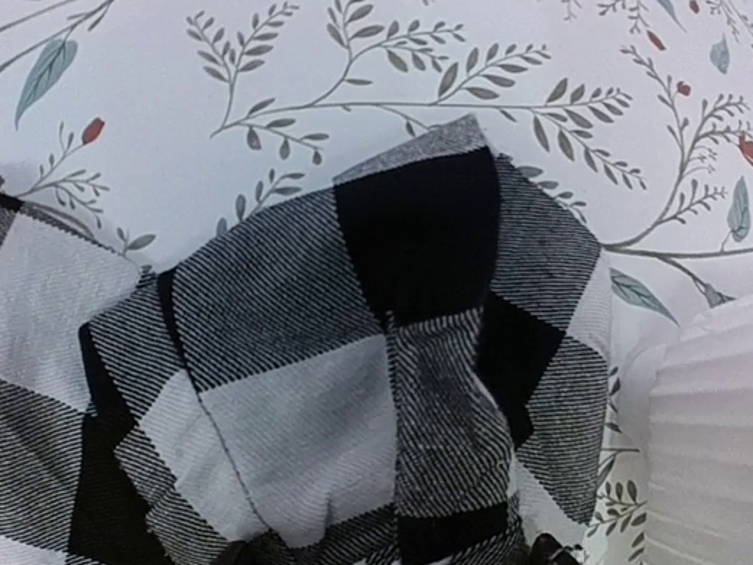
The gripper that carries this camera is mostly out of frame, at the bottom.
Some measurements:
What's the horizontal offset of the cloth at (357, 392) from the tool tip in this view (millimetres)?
6 mm left.
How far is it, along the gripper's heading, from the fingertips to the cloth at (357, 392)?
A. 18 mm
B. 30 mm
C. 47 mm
A
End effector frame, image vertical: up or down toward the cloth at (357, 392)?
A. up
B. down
A
